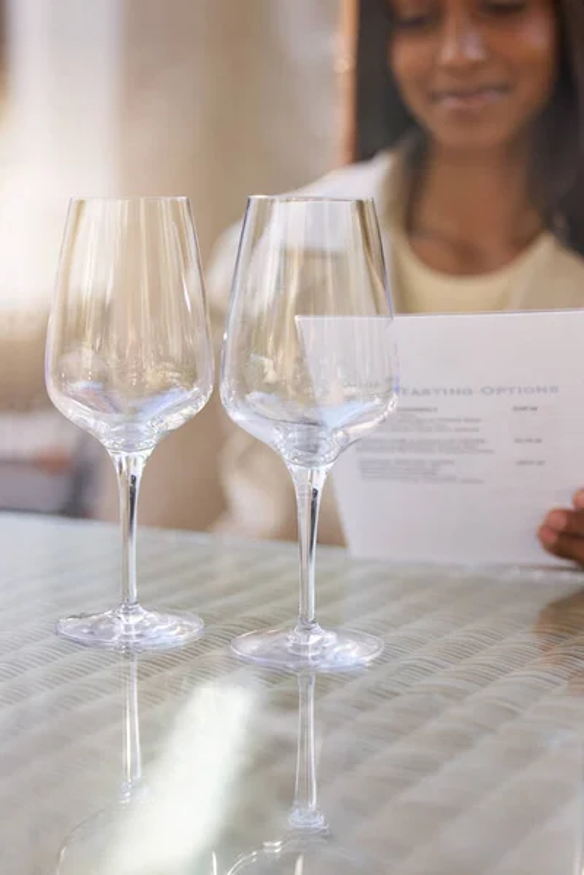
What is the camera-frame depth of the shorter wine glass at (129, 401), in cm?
127.1
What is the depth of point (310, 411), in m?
1.232
